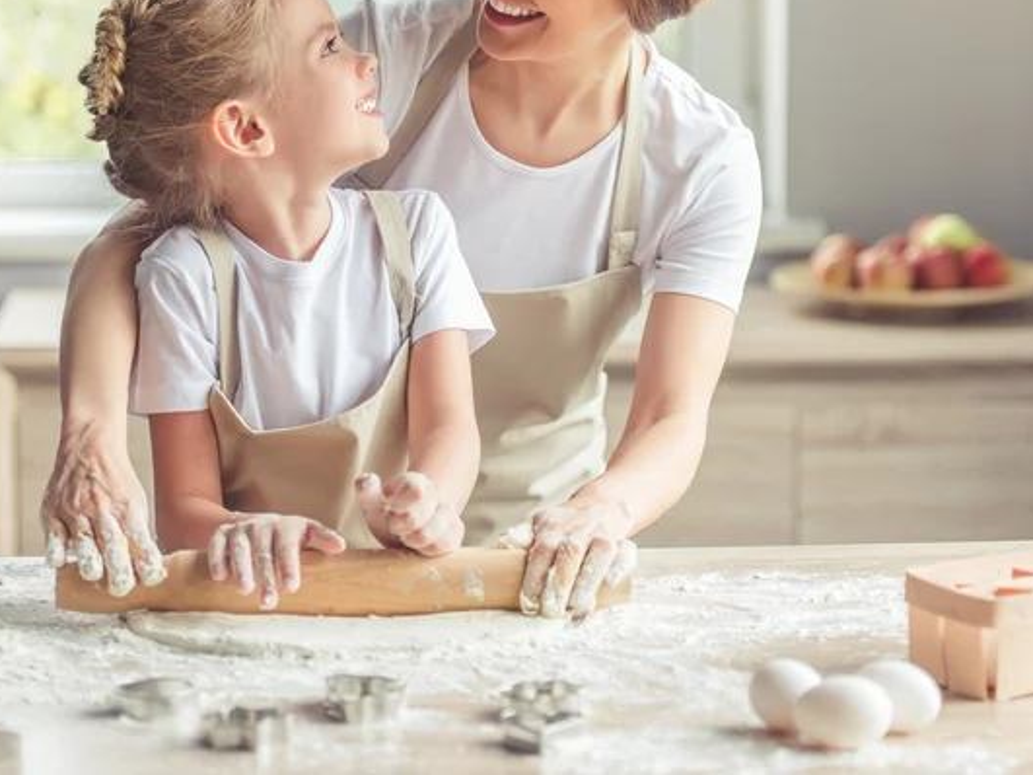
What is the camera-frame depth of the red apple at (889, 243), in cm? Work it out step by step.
Edges: (870, 246), (906, 246)
Real size across the line of sight ≈ 4.3 cm
Size in pixels = 906 − 870 = 36 px
Focal length ≈ 2840 px
Depth = focal length × real size / size in pixels = 2840 × 4.3 / 36 = 339.2 cm
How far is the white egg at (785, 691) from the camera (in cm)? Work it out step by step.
Edges: (803, 661), (767, 728)
Real size across the line of sight ≈ 4.8 cm
Size in pixels = √((803 − 767)² + (728 − 661)²) = 76 px
Depth = focal length × real size / size in pixels = 2840 × 4.8 / 76 = 179.4 cm
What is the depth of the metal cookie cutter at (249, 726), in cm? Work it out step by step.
Edges: (200, 727), (288, 729)
Real size across the line of sight ≈ 5.5 cm
Size in pixels = √((288 − 200)² + (729 − 727)²) = 88 px
Depth = focal length × real size / size in pixels = 2840 × 5.5 / 88 = 177.5 cm
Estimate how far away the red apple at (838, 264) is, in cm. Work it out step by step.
Edges: (837, 233), (837, 289)
Real size across the line of sight ≈ 6.7 cm
Size in pixels = 289 − 233 = 56 px
Depth = focal length × real size / size in pixels = 2840 × 6.7 / 56 = 339.8 cm
